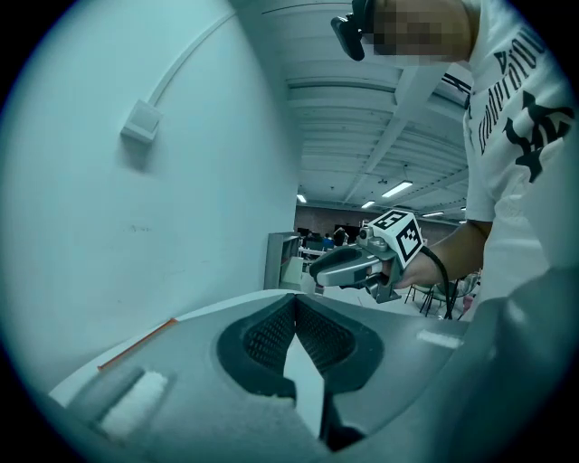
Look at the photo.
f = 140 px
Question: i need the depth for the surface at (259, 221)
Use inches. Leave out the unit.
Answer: 40

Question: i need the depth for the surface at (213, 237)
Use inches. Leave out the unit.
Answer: 23

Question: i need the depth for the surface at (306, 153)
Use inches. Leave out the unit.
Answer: 104

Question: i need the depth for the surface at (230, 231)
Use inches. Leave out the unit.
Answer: 27

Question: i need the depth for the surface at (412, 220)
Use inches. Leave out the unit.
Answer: 7

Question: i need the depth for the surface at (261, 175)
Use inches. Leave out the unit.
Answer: 37

